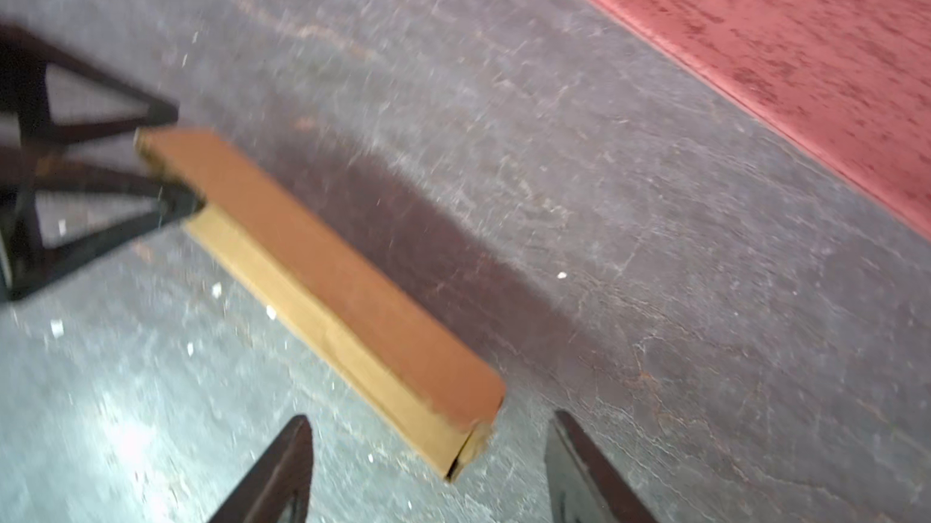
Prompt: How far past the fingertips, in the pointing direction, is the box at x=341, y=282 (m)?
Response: About 0.082 m

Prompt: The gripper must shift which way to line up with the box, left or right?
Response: Left

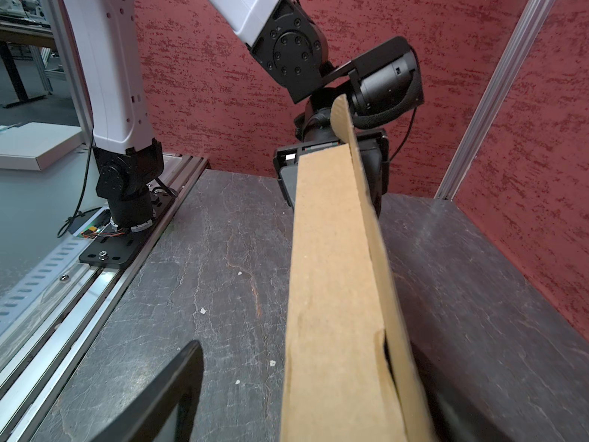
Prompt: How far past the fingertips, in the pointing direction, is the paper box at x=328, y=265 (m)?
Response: About 0.022 m

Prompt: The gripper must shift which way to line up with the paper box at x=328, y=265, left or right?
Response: Right

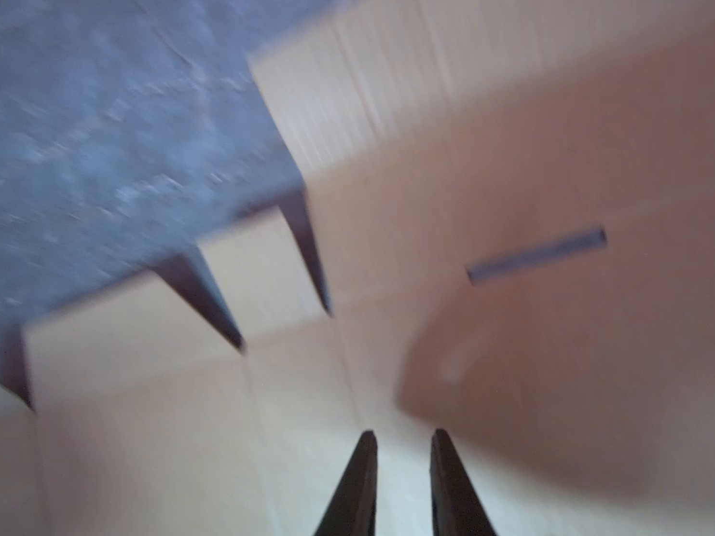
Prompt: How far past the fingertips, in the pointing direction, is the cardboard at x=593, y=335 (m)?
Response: About 0.018 m

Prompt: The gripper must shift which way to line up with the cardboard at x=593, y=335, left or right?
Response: Right

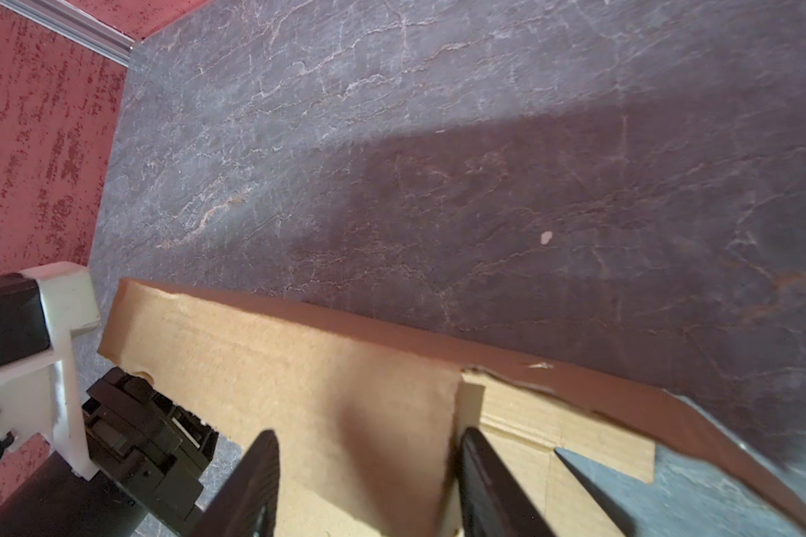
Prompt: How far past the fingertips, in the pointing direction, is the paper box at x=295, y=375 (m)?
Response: About 0.026 m

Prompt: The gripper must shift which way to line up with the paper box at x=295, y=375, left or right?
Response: Left

